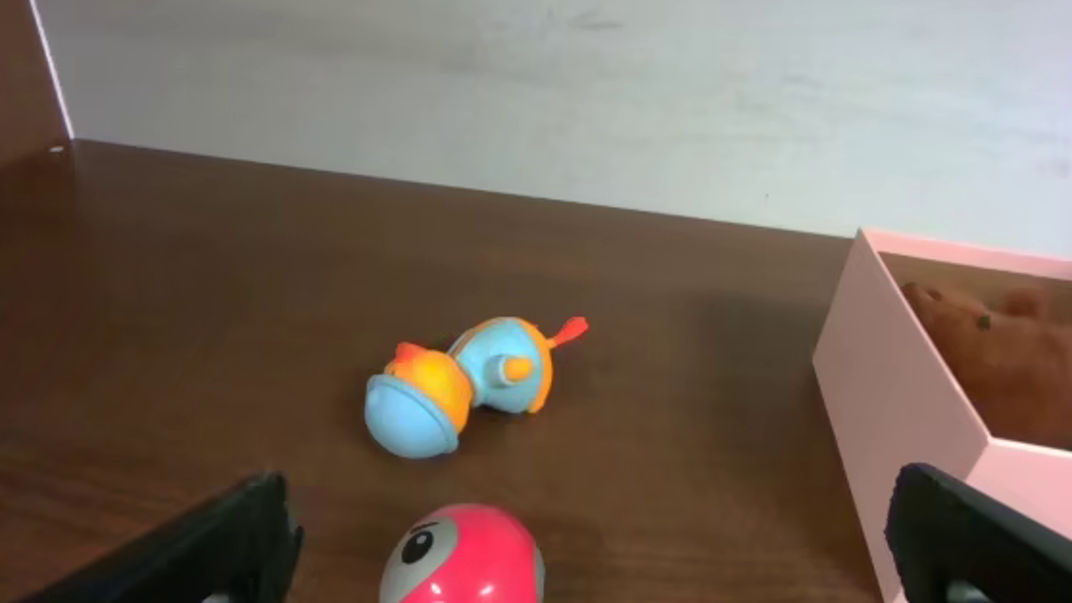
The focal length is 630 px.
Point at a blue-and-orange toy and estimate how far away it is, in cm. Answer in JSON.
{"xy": [492, 373], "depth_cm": 33.0}
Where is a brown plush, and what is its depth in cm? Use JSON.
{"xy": [1026, 361], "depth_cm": 32.4}
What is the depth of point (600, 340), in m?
0.430
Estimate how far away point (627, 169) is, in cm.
61.4
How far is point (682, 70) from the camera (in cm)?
56.5
